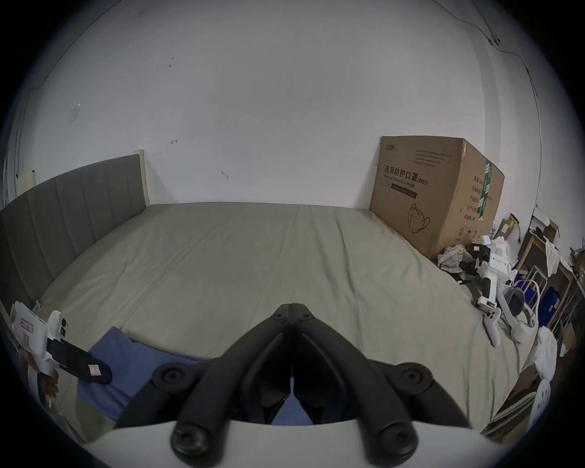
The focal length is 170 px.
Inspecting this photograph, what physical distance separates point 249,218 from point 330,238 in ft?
1.209

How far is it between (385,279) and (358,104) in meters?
0.949

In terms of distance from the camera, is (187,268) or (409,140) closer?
(187,268)

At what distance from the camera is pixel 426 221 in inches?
22.97

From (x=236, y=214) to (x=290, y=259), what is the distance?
1.410ft

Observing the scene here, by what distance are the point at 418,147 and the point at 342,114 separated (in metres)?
0.458

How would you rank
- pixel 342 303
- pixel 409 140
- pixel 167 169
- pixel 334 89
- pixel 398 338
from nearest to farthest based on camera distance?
1. pixel 398 338
2. pixel 342 303
3. pixel 409 140
4. pixel 334 89
5. pixel 167 169

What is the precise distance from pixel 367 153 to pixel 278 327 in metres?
1.095

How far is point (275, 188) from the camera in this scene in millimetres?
971

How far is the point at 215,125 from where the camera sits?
774mm

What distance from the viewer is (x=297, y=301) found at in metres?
0.356

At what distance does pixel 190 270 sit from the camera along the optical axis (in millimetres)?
404

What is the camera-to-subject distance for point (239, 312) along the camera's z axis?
0.313 m

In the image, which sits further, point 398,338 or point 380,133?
point 380,133

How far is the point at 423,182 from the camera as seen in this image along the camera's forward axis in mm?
589

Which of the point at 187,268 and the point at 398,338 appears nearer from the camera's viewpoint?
the point at 398,338

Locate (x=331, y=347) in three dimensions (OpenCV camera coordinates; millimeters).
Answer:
(18, 51, 65)

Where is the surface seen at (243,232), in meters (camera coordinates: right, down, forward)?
(-0.182, -0.007, 0.627)

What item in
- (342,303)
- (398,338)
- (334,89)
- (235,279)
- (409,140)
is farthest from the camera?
(334,89)

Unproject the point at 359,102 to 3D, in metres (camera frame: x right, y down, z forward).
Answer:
(0.390, -0.767, 0.763)

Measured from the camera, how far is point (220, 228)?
0.644 meters

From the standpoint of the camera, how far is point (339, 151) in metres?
0.903

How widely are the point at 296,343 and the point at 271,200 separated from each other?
0.962 m
